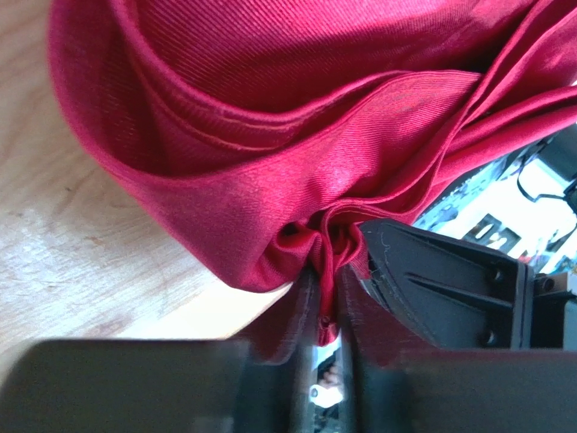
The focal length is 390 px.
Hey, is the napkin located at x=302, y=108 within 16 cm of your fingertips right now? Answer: Yes
